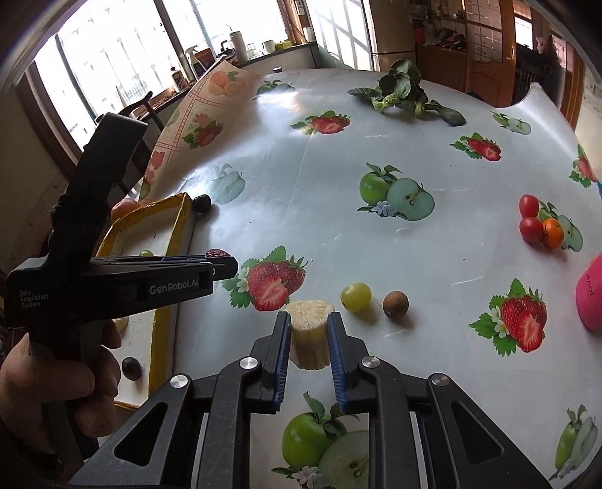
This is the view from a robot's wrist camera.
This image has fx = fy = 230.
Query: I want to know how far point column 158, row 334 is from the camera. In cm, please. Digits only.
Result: 18.5
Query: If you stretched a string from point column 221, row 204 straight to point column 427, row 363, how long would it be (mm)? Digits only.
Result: 321
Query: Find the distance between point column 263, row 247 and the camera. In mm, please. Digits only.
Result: 258
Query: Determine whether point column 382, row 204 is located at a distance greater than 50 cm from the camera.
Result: No.
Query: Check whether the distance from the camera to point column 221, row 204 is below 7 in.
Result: No.
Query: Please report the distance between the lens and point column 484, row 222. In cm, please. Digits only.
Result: 20.2
